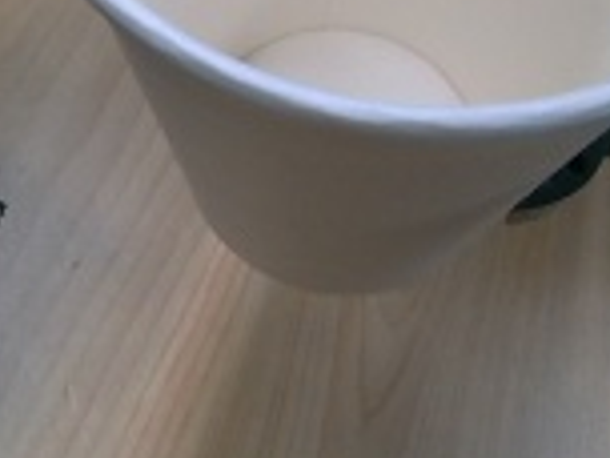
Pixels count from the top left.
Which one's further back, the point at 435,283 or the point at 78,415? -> It would be the point at 435,283.
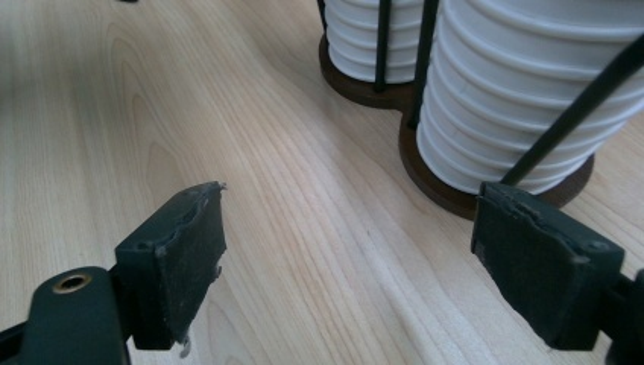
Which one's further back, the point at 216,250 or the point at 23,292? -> It would be the point at 23,292.
